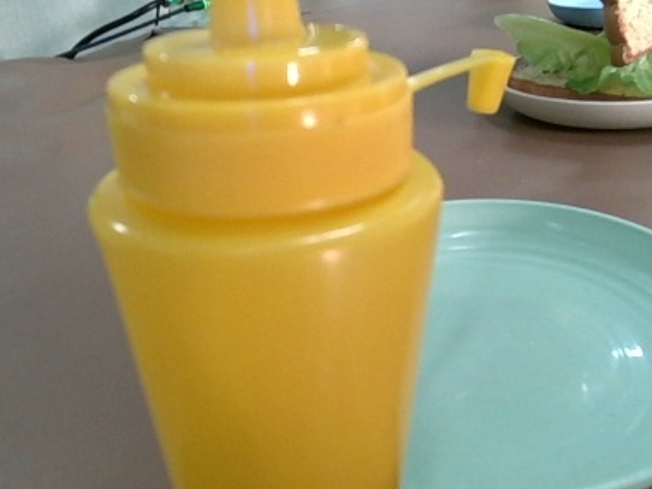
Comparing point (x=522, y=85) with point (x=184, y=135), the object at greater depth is point (x=522, y=85).
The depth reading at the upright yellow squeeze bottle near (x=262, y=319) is 7.3 cm.
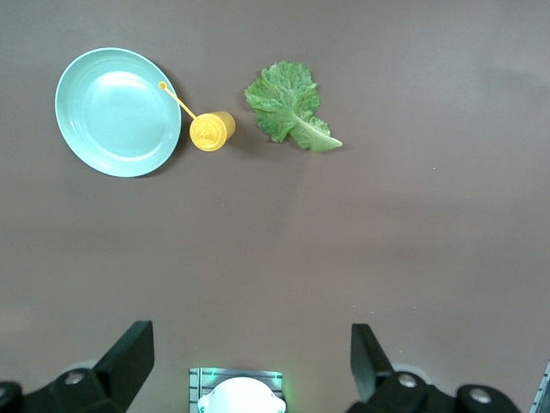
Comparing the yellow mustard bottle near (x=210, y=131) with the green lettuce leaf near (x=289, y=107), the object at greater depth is the green lettuce leaf.
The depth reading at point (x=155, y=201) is 60.6 cm.
